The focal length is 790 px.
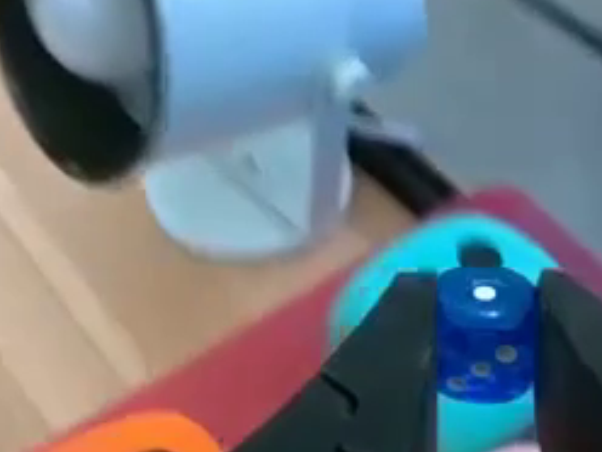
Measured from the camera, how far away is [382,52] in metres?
0.33

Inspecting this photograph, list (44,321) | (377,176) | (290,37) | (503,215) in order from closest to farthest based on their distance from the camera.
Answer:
(290,37) < (503,215) < (44,321) < (377,176)

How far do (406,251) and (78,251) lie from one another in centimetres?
17.3

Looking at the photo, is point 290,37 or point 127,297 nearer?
point 290,37

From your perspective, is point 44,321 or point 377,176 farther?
point 377,176

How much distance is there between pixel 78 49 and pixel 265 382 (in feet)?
0.46

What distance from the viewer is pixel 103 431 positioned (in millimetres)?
257

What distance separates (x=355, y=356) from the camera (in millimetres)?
79

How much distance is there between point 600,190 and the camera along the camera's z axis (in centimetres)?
153.1

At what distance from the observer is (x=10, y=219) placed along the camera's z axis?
403 mm

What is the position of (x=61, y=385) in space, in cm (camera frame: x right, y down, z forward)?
(-9.8, 6.6, 35.3)

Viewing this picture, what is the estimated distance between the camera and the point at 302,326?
30.7 centimetres

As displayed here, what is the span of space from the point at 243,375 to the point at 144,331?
0.291 feet

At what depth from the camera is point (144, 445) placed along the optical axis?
9.95 inches

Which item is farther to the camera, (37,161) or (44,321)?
(37,161)

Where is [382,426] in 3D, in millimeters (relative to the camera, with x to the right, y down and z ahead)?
(7, 16, 66)

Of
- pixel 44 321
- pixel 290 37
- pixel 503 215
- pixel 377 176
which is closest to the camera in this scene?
pixel 290 37

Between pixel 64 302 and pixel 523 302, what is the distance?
30.8 cm

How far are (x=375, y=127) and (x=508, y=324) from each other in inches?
12.63

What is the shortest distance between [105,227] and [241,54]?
0.16 meters

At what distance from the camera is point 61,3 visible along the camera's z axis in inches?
11.44

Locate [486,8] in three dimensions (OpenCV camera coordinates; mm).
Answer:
(455, -531, 1859)

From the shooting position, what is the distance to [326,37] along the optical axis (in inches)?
11.69
